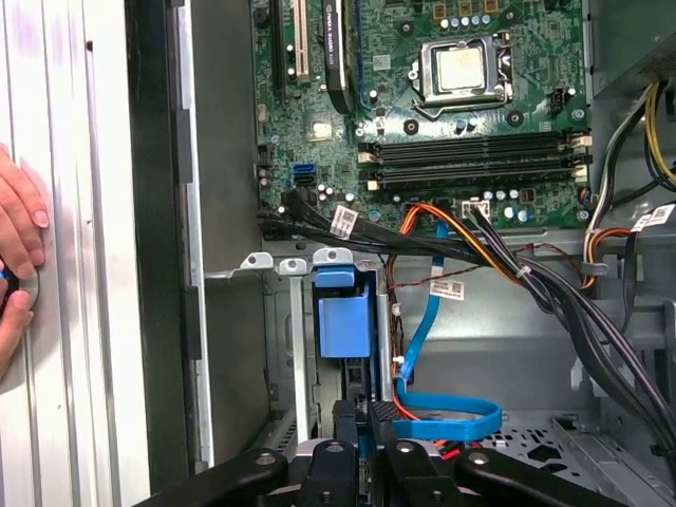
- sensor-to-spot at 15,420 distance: 38.8 centimeters
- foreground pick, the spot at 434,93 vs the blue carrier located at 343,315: the blue carrier located at 343,315
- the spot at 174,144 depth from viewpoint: 17.7 centimeters
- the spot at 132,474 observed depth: 37.3 centimeters
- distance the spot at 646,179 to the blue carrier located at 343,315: 26.4 centimeters
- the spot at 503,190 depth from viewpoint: 30.3 centimeters
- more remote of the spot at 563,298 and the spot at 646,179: the spot at 646,179
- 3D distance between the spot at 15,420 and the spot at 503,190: 47.5 centimeters
